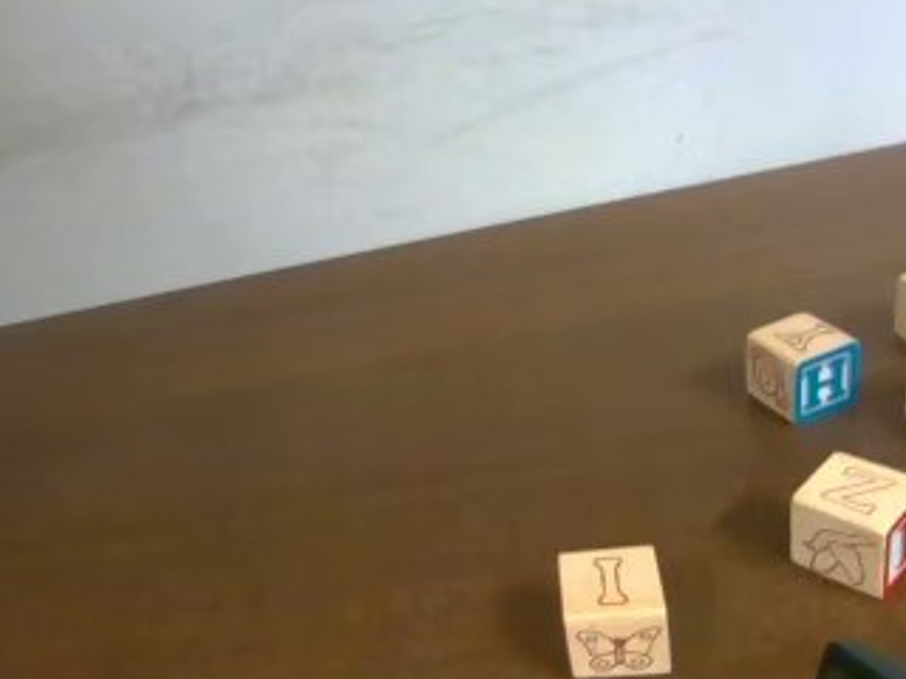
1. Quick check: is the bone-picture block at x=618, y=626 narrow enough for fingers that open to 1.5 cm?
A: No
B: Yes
A: No
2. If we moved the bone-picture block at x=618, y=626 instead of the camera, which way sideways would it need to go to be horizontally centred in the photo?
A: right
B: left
B: left
